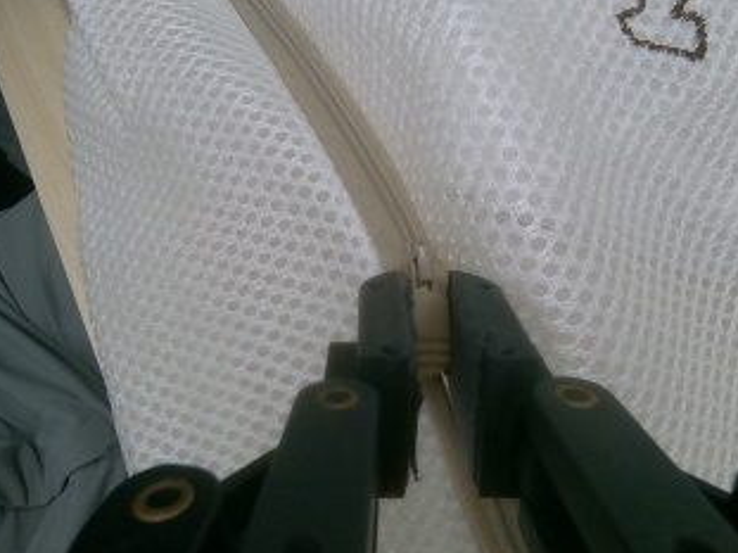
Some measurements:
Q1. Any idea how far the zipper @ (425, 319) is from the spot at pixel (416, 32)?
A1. 0.069 m

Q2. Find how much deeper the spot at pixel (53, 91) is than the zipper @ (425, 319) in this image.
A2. 0.120 m

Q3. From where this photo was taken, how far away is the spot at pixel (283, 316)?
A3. 0.102 m

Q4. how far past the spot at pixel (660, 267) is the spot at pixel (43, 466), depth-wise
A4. 0.126 m

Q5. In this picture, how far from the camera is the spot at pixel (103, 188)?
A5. 0.132 m

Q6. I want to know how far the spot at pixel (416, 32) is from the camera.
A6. 0.119 m

